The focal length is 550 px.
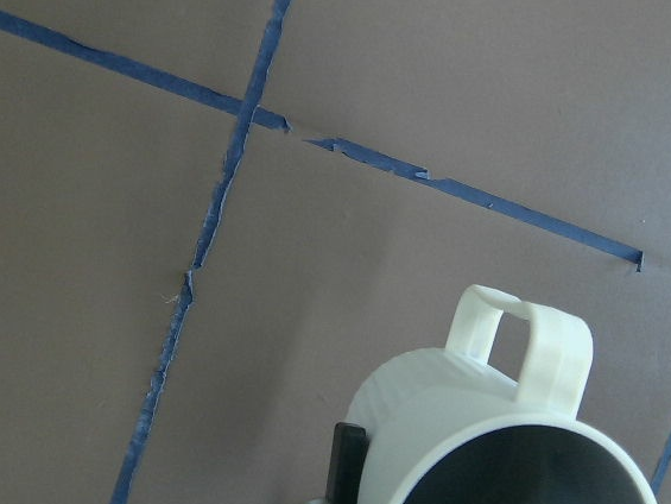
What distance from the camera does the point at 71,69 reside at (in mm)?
321

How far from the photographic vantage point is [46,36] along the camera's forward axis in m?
0.316

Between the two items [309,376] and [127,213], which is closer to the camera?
[127,213]

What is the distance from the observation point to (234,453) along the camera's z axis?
0.370 meters

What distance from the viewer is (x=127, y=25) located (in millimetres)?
323

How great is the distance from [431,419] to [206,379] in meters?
0.223

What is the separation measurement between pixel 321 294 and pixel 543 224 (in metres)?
0.166

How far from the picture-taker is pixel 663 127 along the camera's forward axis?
0.399 metres

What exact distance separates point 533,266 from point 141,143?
276 millimetres

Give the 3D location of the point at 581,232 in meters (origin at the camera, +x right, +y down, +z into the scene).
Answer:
(0.177, -0.014, 0.397)

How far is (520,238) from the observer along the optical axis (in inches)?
15.30

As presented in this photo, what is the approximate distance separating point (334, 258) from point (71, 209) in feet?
0.535

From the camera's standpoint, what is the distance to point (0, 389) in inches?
13.26

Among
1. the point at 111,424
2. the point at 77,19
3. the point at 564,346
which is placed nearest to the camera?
the point at 564,346

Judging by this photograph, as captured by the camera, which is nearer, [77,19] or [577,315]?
[77,19]

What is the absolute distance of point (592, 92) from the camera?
384mm

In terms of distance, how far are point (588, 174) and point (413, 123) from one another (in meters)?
0.135

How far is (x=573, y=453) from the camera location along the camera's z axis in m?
0.199

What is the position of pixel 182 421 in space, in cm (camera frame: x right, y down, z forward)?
(-9.9, 11.0, 36.1)

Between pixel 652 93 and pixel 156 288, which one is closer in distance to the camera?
pixel 156 288

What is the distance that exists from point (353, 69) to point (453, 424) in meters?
0.253

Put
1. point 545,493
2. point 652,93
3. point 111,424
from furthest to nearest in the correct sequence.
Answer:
point 652,93, point 111,424, point 545,493

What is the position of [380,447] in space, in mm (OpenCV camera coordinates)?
(15, 63, 179)
